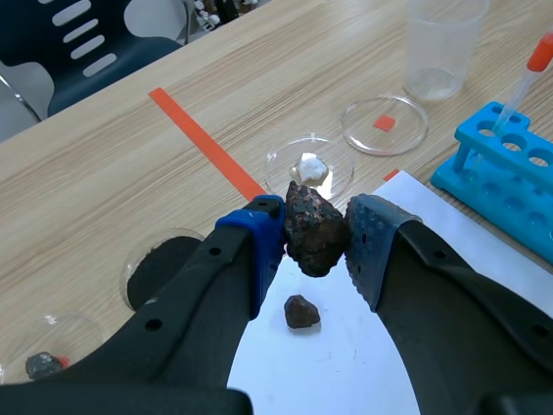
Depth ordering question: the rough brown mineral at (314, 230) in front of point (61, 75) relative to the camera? Yes
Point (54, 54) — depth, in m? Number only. 1.030
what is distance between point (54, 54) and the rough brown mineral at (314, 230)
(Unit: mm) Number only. 1158
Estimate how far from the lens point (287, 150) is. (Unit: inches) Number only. 16.6
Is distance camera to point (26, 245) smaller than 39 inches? Yes
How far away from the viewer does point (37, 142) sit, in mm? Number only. 495
